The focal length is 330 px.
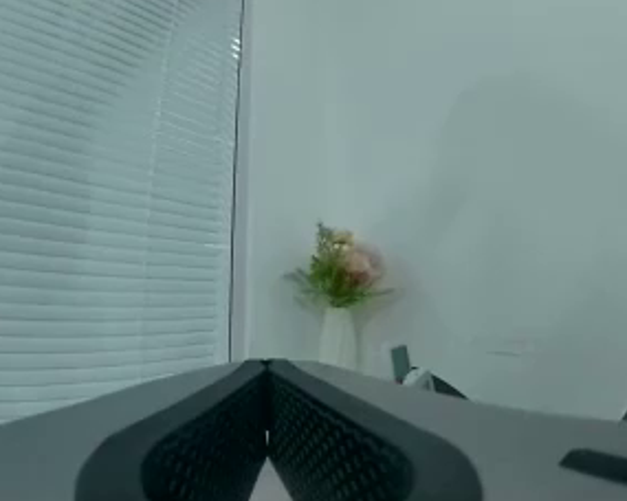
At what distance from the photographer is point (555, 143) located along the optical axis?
0.52m

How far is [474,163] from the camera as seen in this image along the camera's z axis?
24.31 inches

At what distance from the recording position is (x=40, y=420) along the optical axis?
0.192 feet

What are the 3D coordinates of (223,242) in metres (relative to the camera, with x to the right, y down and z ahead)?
(-0.167, -0.013, 0.603)

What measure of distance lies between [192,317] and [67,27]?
0.54 metres

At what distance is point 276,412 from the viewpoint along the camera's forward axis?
0.10 m

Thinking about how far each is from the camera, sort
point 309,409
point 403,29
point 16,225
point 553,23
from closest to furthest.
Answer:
point 309,409
point 16,225
point 553,23
point 403,29

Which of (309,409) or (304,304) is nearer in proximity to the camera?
(309,409)

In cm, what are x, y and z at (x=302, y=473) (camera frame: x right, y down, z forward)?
(-0.2, 6.5, 8.9)

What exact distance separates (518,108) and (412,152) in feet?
0.76

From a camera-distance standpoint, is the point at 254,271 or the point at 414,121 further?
the point at 414,121

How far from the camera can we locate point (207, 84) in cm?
58.1

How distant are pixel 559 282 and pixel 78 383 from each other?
0.78 meters

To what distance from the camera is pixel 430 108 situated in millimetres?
671

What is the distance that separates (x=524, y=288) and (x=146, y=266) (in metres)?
0.65

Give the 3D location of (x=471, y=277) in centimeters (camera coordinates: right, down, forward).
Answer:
(30.1, 5.6, 61.9)

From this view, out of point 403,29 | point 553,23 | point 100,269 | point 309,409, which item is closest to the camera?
point 309,409

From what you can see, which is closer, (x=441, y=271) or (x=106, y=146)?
(x=106, y=146)

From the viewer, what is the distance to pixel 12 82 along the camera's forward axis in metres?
0.32

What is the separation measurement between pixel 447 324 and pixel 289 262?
0.34 metres

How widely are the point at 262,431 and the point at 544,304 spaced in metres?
0.60

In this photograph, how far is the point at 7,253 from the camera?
333 millimetres

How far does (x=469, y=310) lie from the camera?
0.62m
